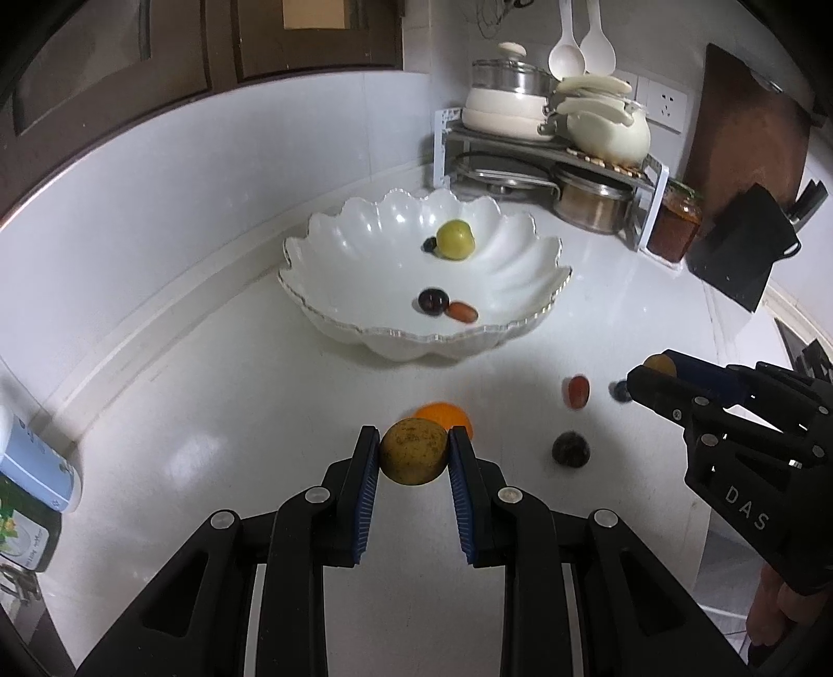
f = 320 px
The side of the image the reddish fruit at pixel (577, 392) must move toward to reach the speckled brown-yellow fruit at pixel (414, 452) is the left.
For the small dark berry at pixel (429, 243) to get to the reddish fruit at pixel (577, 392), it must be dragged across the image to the right.
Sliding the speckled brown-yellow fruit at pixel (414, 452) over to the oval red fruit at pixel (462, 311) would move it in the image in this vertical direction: up.
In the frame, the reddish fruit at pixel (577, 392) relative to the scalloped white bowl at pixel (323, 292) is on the right.
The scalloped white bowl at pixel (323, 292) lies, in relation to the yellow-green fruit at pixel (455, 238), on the left side of it in the image.
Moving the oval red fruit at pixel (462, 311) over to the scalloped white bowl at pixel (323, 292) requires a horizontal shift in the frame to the left.
